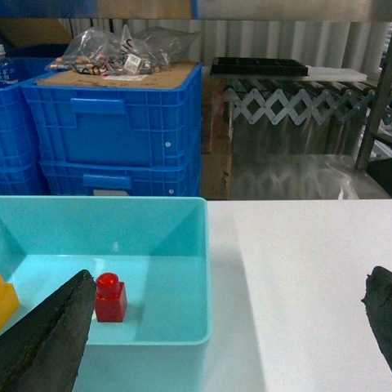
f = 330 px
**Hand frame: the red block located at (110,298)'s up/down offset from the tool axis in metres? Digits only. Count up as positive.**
-0.207

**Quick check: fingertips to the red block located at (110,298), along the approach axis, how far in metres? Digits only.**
0.188

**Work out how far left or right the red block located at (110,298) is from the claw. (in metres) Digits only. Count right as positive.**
-0.111

